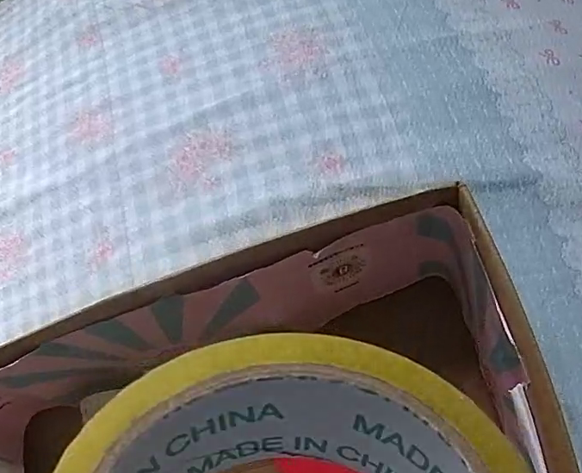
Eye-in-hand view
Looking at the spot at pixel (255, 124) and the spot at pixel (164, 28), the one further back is the spot at pixel (164, 28).
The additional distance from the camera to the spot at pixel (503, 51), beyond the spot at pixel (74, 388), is 53 mm.
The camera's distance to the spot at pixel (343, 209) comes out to 318 mm.
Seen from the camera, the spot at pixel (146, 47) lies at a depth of 419 mm.
